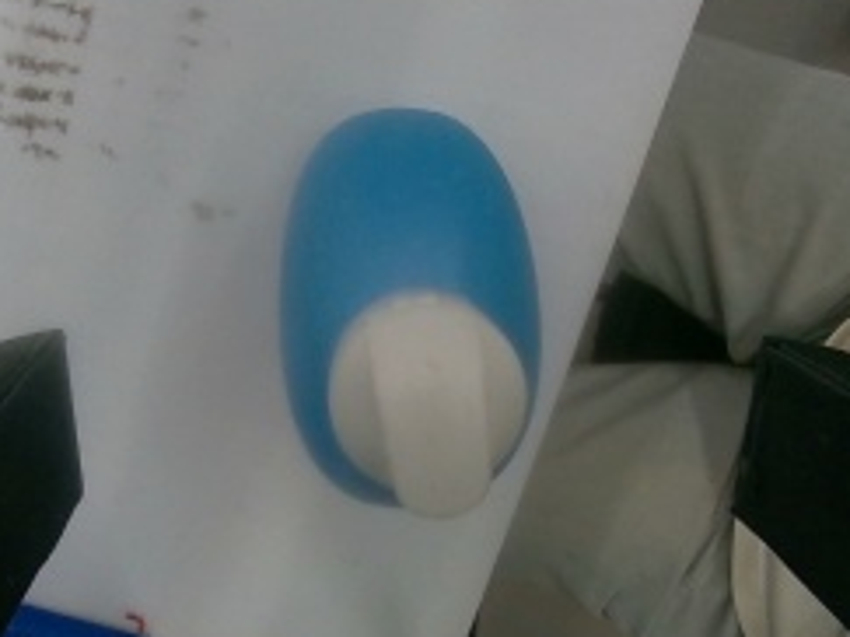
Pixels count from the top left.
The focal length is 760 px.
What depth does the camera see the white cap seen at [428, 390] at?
117 mm
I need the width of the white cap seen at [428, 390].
32 mm
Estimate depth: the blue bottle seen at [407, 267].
137 mm
